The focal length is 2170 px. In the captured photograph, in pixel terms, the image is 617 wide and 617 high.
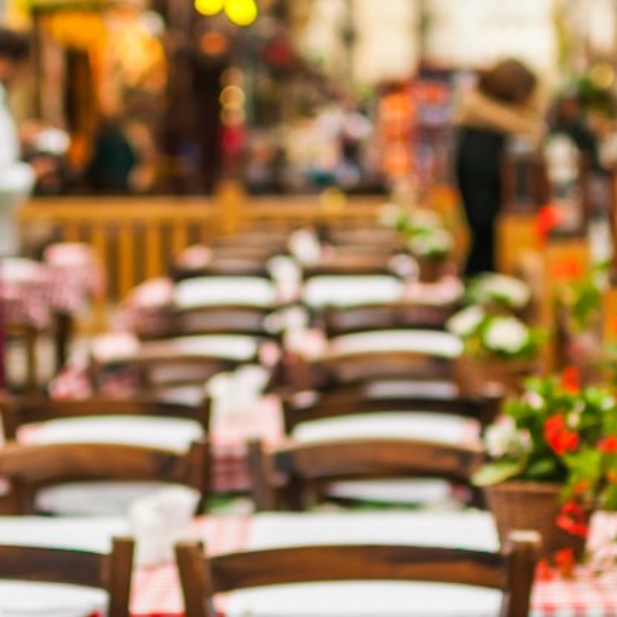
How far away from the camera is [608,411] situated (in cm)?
410

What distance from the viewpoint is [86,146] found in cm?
2461

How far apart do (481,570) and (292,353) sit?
380 cm

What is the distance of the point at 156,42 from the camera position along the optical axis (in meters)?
28.9

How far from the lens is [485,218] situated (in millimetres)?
12379

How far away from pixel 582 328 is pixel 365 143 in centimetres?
3926

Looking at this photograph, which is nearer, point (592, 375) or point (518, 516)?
point (518, 516)

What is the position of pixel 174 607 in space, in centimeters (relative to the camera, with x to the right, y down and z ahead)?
(-24, 53, 381)

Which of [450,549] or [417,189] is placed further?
[417,189]

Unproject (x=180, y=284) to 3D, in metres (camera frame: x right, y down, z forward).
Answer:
(-0.62, -0.12, 10.59)

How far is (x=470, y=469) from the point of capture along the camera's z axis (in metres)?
4.67

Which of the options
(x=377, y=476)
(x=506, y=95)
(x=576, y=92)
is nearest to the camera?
(x=377, y=476)

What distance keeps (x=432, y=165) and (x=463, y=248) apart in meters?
20.0

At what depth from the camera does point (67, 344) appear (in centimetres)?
1266

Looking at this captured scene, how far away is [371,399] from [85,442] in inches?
37.3

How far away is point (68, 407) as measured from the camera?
5650 mm

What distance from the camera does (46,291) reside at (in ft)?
38.5

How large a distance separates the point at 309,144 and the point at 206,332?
29.1 m

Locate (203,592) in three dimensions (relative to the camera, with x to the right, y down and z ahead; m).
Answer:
(-0.17, 0.45, 3.46)

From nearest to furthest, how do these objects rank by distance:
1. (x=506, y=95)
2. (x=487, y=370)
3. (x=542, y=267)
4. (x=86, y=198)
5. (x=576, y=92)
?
(x=487, y=370) → (x=542, y=267) → (x=506, y=95) → (x=86, y=198) → (x=576, y=92)

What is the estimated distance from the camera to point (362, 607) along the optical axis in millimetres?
3742

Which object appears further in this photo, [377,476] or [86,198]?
[86,198]

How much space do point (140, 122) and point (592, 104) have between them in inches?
264
